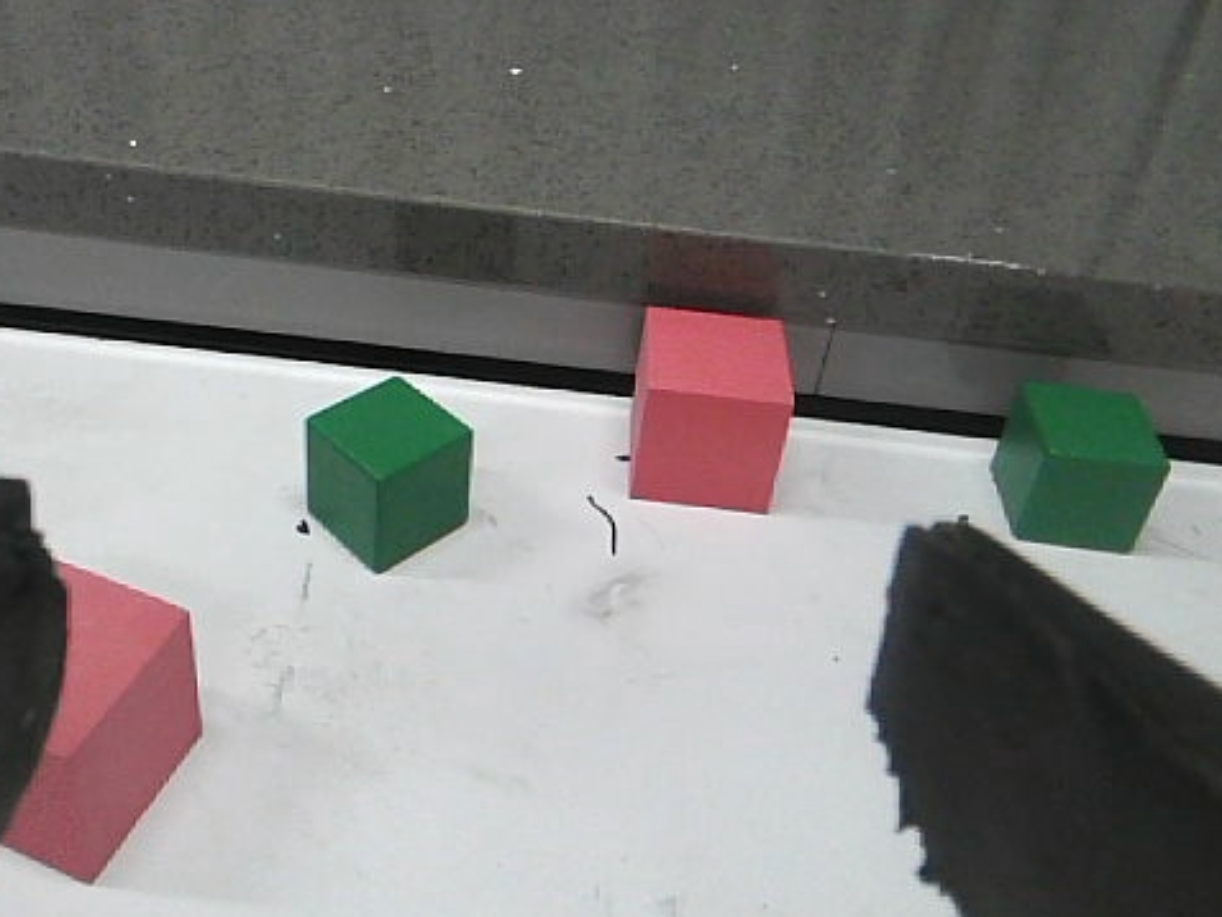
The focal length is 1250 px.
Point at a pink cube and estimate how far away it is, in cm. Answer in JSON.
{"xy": [716, 372], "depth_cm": 51.7}
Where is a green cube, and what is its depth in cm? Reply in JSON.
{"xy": [385, 454], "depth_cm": 47.9}
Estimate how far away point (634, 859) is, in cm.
40.0
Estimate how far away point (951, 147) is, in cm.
62.8
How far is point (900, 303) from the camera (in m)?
0.553
